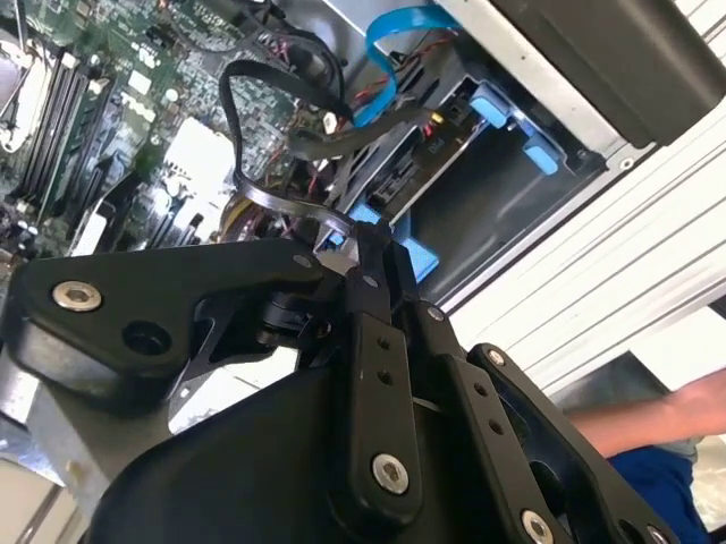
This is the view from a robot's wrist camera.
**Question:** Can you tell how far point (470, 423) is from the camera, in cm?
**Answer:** 8.3 centimeters

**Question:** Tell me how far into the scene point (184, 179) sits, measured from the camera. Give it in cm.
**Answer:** 36.7 centimeters

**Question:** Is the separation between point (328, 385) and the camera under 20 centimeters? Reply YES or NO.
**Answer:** YES

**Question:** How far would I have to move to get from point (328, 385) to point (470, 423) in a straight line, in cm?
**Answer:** 2.7 centimeters

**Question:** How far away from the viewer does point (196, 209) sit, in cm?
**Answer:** 38.3 centimeters

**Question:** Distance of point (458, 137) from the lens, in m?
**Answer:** 0.195 meters

